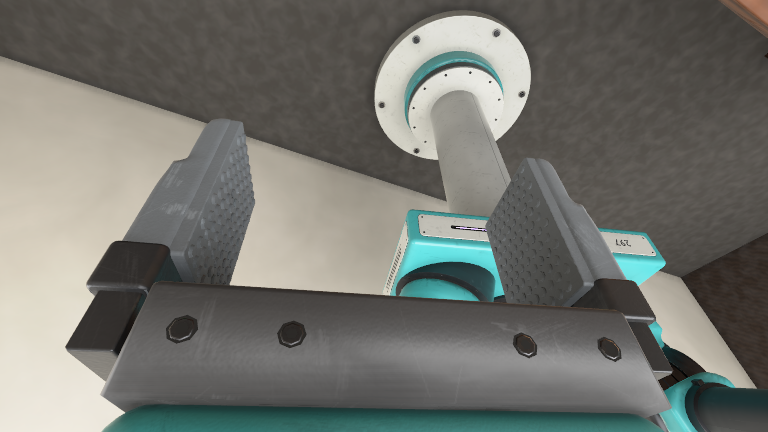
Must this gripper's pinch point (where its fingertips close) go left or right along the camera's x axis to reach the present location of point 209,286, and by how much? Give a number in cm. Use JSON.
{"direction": "left", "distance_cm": 3.1}

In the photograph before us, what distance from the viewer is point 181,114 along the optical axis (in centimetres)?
130.5

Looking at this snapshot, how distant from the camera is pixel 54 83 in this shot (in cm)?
115.4

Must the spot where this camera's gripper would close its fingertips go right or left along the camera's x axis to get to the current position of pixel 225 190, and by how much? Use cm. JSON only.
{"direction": "left", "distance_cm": 4.4}

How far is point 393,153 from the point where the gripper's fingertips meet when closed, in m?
1.35

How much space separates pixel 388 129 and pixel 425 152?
0.18m

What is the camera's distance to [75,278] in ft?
2.73

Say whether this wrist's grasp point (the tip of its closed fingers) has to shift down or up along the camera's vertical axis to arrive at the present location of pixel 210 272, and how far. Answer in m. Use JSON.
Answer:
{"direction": "down", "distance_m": 0.028}

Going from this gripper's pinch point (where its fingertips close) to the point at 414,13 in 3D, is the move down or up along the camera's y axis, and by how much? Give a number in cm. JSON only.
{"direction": "up", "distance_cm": 60.4}

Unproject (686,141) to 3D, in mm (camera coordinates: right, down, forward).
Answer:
(1251, -308, 1453)

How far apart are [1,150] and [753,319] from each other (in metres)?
3.24

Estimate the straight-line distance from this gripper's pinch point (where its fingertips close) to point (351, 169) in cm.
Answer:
140.9

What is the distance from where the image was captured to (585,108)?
1.33 m

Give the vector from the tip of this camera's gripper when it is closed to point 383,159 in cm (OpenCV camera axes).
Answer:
(-0.2, -22.6, 135.3)

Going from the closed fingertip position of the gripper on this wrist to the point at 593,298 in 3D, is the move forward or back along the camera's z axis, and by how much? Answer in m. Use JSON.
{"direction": "back", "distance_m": 0.042}

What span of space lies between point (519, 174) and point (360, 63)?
1173 millimetres

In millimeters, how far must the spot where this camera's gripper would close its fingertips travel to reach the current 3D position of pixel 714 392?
624

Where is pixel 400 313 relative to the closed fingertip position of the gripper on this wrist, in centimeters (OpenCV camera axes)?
(0.4, 3.2, -6.4)

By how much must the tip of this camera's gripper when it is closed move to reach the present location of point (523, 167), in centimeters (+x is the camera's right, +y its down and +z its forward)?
(4.9, -0.4, -0.8)

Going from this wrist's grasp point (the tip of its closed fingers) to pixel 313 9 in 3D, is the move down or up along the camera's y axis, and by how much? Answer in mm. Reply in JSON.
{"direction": "up", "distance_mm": 608}
